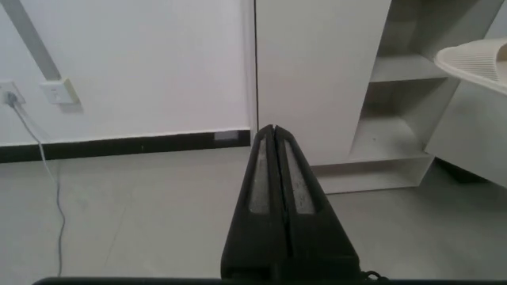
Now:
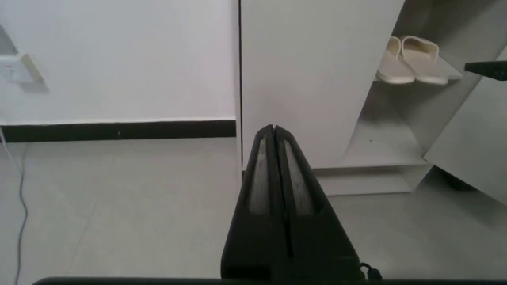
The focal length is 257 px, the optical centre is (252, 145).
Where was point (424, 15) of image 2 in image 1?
[411, 26]
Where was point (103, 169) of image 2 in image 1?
[130, 179]
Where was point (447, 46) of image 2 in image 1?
[434, 48]
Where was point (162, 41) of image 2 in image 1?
[183, 61]
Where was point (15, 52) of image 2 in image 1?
[59, 78]
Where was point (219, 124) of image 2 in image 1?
[234, 134]
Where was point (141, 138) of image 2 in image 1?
[163, 151]
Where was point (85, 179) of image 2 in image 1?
[115, 188]
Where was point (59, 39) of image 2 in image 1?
[96, 65]
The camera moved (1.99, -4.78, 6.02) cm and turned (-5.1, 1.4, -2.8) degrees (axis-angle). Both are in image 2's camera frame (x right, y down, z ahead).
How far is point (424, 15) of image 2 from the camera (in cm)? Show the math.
In image 1: (411, 26)
Lens distortion: small
Corrected for the turn = (411, 26) rotated by (5.1, -1.4, 2.8) degrees = (416, 7)
Shift in x = 416 - 424 = -8 px, too small to triangulate
Depth ≈ 54.4 cm
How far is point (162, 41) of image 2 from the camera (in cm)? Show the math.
In image 1: (183, 61)
Lens distortion: small
Corrected for the turn = (183, 61) rotated by (5.1, -1.4, 2.8) degrees = (179, 31)
Shift in x = 179 - 162 = 17 px
Pixels from centre = 179 - 252 = -73 px
Depth = (focal length * move right - pixels from centre * move ahead) / shift = (257 * 1.99 - (-73) * 6.02) / 17 = (511.43 - (-439.46)) / 17 = 950.89 / 17 = 55.9 cm
